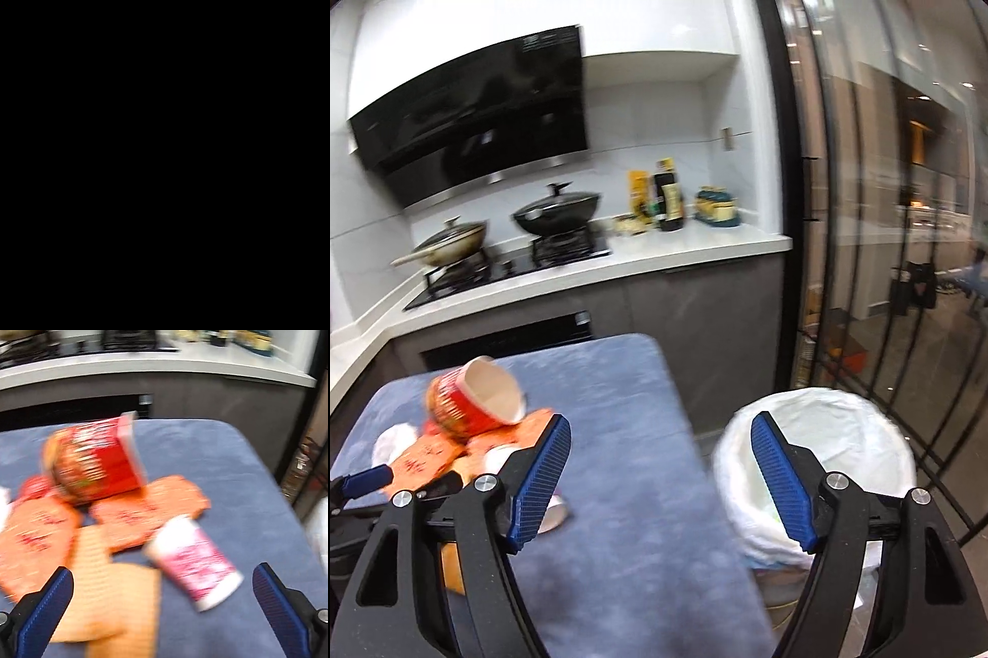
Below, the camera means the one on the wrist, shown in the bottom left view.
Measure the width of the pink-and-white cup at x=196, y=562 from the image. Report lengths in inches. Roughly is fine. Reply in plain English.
Measured across, the pink-and-white cup at x=196, y=562 comes to 2 inches.
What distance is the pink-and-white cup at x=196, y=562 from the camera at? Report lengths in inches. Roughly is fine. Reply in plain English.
In this image, the depth of the pink-and-white cup at x=196, y=562 is roughly 8 inches.
